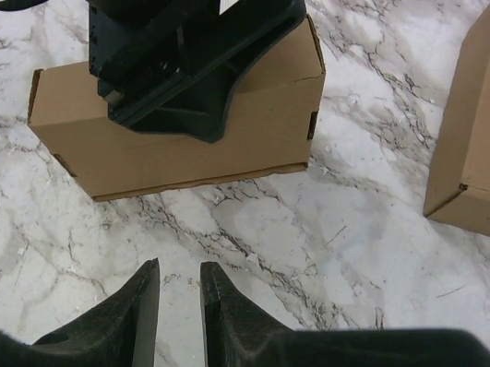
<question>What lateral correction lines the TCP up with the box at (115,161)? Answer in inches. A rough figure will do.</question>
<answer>2 to the left</answer>
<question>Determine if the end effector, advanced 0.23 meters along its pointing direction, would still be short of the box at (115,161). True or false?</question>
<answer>false</answer>
